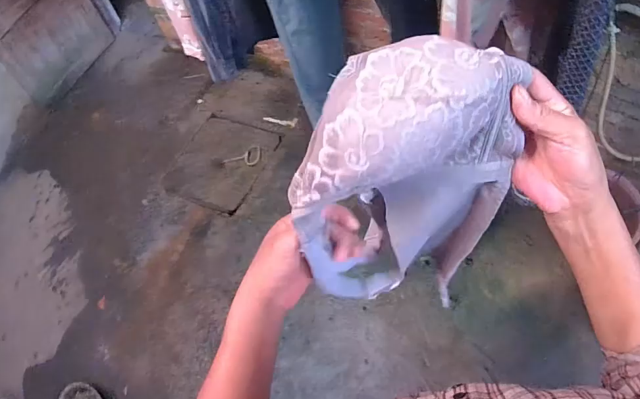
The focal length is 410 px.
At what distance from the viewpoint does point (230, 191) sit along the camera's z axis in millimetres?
1954

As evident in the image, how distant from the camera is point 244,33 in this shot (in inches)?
42.92

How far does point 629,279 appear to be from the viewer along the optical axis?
10.71 inches

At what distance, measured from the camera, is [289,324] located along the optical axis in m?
1.528

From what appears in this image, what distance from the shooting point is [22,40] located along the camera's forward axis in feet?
7.561

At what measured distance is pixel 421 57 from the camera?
0.823 ft

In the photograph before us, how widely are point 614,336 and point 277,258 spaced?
0.330 metres

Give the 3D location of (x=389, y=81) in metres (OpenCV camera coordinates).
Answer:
(0.045, -0.078, 0.257)

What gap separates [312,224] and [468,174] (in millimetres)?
140

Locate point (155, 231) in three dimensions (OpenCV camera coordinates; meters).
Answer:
(-0.847, 0.167, 1.957)

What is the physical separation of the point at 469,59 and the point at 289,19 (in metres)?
0.741

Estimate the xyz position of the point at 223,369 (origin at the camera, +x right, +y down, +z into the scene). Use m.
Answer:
(-0.099, 0.167, 0.368)

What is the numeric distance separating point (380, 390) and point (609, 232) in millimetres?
1259

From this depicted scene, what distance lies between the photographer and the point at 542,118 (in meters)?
0.253

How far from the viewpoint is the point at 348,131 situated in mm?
272

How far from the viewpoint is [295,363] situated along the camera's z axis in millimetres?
1494

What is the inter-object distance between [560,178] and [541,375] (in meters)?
1.495
